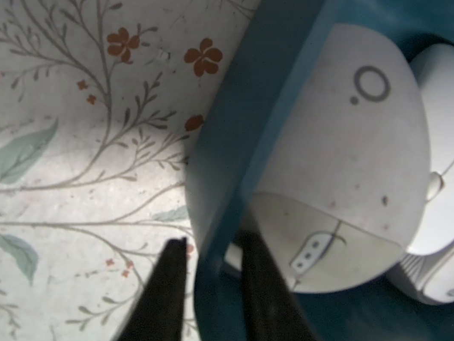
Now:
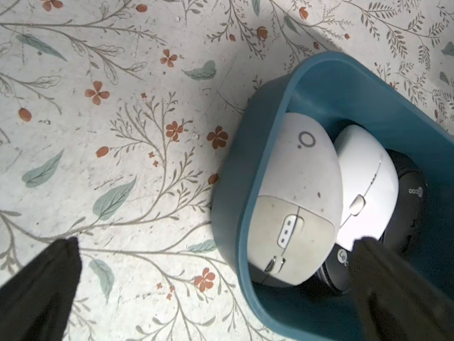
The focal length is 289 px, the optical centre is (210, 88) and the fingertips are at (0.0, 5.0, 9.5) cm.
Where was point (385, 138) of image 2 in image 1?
out of view
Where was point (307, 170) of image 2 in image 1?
[366, 154]
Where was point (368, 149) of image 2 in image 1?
out of view
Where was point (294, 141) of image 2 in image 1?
[344, 88]
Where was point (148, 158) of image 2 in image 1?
[78, 91]
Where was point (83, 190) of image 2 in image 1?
out of view
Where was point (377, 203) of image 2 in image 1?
out of view
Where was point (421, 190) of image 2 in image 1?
out of view
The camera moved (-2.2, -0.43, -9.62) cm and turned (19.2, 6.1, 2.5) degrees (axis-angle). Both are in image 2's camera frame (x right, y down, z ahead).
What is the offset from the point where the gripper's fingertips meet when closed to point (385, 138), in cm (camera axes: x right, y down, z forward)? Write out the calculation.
Match in image 1: out of view, so can't triangulate
Depth: about 27.9 cm
Right of the camera: about 16.8 cm
Down from the camera: about 4.5 cm
Offset = (right, down, depth) - fingertips = (16.8, 4.5, 27.9) - (0.0, 5.0, 9.5) = (16.8, -0.5, 18.4) cm
Between the fingers? no
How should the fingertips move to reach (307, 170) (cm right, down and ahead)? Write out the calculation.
Match in image 1: (366, 154)
Lens distortion: small
Without the rotation = (366, 154) rotated by (-19.2, -6.1, -2.5) degrees = (352, 254)
Parallax in y = 254 - 170 = 84 px
Pixels from centre = 254 - 88 = 166 px
Depth = (focal length * move down - pixels from centre * move ahead) / parallax = (289 * (-0.43) - 166 * (-9.62)) / 84 = (-124.27 - (-1596.92)) / 84 = 1472.65 / 84 = 17.5 cm
Right of the camera: about 5.9 cm
Down from the camera: about 4.7 cm
Offset = (right, down, depth) - fingertips = (5.9, 4.7, 17.5) - (0.0, 5.0, 9.5) = (5.9, -0.3, 8.0) cm
Between the fingers? no
